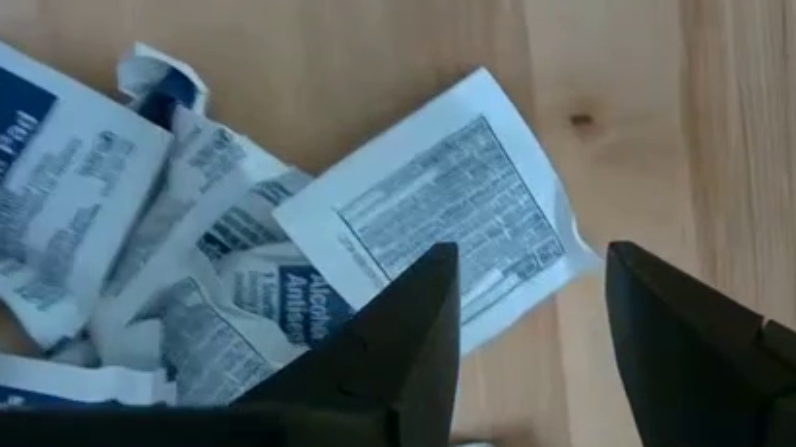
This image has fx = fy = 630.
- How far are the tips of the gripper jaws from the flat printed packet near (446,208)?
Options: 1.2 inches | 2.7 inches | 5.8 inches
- 1.2 inches
